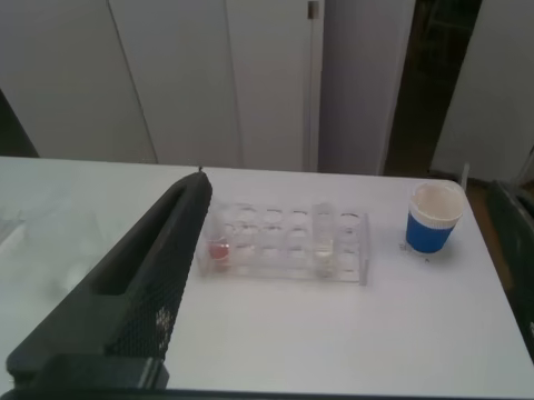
Judging by the image, how wide do you think the cup is? Roughly is fine. Say it as you would aloud.

three inches

What's the overall length of the cup? Roughly is fine. Say it as you would aloud.

four inches

